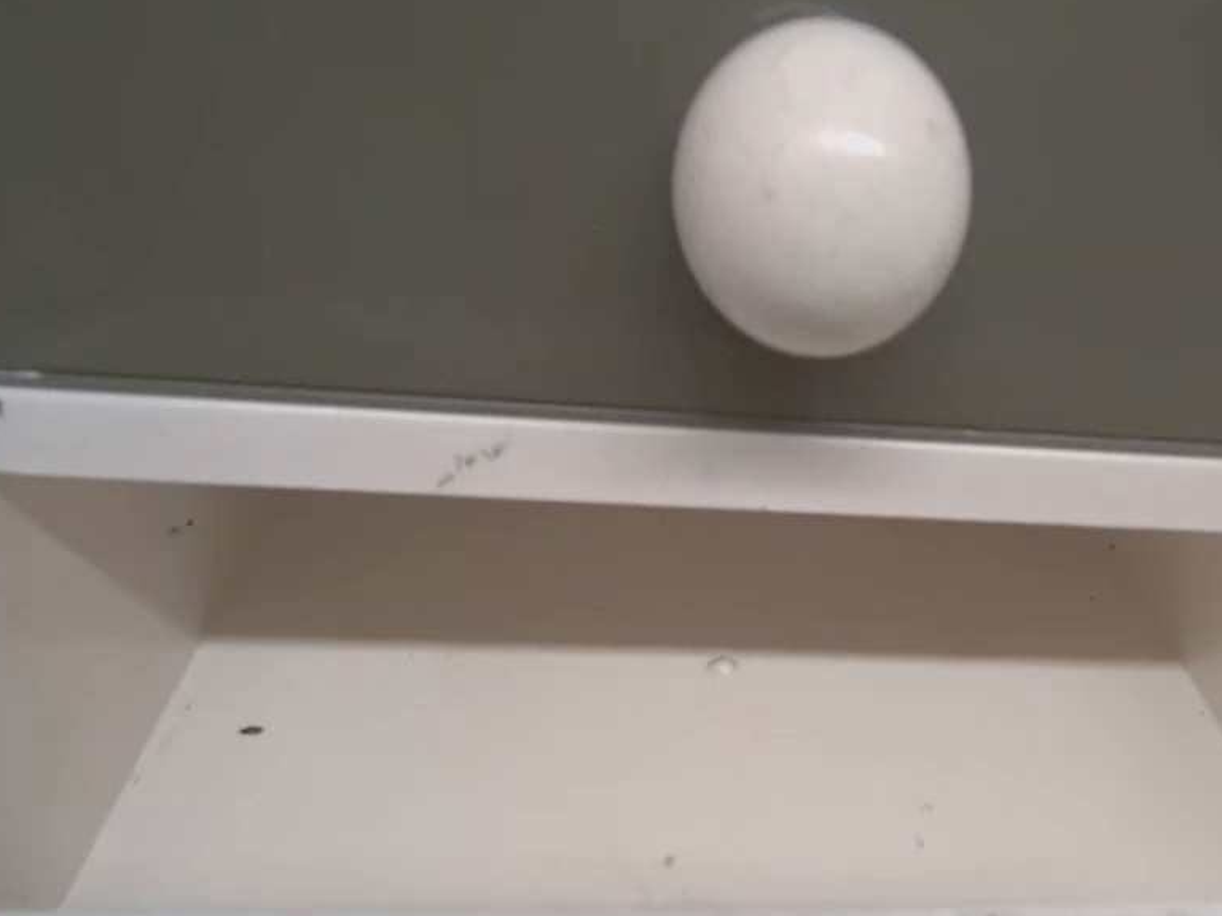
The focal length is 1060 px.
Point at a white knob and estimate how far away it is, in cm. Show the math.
Position in the image: (822, 139)
Edges: (673, 187), (969, 187)
Size in pixels = 969 - 673 = 296 px
True size ≈ 2.9 cm
Depth = focal length · true size / size in pixels = 1060 · 2.9 / 296 = 10.4 cm
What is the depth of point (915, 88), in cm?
10.4
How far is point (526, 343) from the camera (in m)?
0.125
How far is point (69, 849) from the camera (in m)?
0.150
